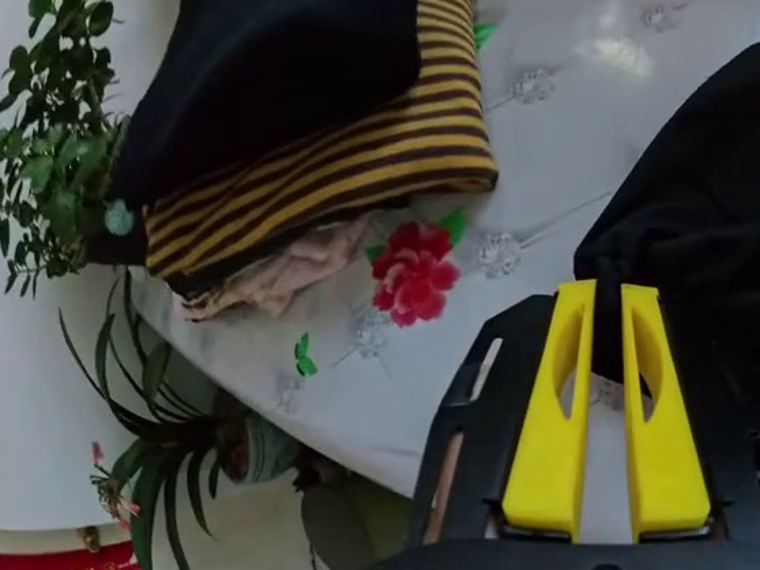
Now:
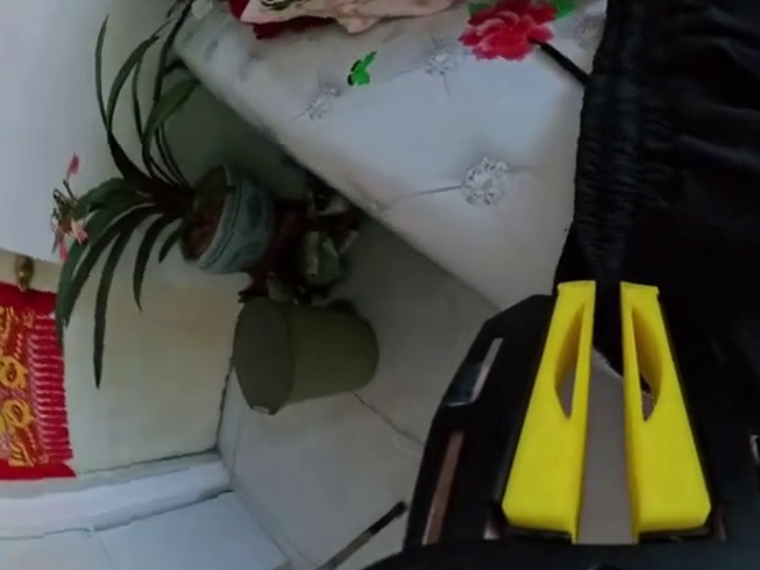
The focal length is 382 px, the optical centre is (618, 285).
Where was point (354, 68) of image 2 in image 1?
[297, 354]
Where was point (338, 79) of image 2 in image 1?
[289, 370]
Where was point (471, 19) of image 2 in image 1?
[375, 270]
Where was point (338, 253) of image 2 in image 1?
hidden
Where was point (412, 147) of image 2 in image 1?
[387, 439]
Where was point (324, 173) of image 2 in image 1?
[325, 455]
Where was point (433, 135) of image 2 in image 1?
[400, 425]
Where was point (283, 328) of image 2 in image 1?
[346, 507]
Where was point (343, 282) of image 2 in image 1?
hidden
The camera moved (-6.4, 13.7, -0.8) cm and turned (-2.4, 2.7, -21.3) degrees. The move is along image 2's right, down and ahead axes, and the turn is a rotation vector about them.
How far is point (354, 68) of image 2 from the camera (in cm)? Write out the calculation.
Match in image 1: (297, 354)
Lens distortion: too large to triangulate
Depth ≈ 26.6 cm
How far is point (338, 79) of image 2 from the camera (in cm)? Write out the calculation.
Match in image 1: (289, 370)
Lens distortion: too large to triangulate
Depth ≈ 26.5 cm
